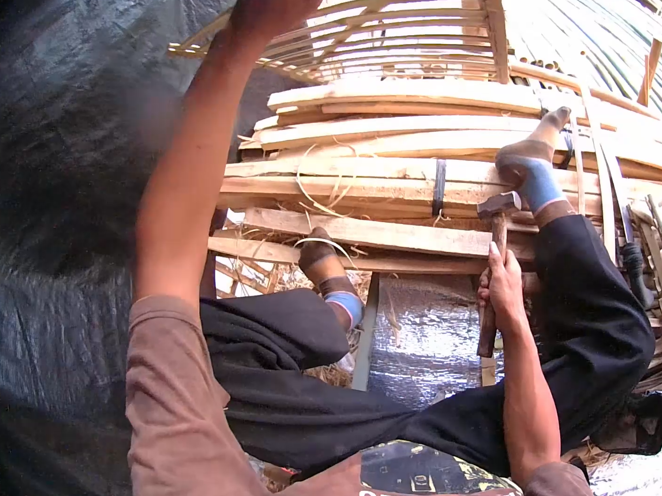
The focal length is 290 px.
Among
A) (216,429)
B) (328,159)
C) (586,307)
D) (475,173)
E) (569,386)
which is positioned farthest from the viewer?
(328,159)

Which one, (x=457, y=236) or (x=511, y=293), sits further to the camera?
(x=457, y=236)

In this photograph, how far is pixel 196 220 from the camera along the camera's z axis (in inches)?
8.77

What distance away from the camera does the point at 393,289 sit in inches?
25.40

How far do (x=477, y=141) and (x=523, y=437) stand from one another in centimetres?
58.0

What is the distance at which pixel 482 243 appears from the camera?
512 mm

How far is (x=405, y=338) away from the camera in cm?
59.7

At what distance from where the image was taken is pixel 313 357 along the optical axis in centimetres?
40.6

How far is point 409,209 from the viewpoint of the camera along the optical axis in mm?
599

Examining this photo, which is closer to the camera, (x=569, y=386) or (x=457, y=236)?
(x=569, y=386)

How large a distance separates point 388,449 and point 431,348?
29.5cm

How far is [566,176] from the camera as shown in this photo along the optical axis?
43.5 centimetres

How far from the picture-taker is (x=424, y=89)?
622 mm

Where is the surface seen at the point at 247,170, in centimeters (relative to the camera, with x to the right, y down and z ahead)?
(-23.9, -21.1, 75.9)

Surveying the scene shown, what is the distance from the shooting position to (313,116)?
799mm

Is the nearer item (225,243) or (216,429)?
(216,429)

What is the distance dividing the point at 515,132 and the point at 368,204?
0.385 m

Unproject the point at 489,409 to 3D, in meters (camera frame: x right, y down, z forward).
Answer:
(0.261, 0.288, 0.387)

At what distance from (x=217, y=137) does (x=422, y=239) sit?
0.444 metres

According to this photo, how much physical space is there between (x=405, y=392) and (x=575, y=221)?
1.586 feet

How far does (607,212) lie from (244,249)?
2.797 feet

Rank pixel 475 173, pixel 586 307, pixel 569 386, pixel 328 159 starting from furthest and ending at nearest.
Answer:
pixel 328 159, pixel 475 173, pixel 586 307, pixel 569 386

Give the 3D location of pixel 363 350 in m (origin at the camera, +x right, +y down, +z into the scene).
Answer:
(0.068, 0.237, 0.630)
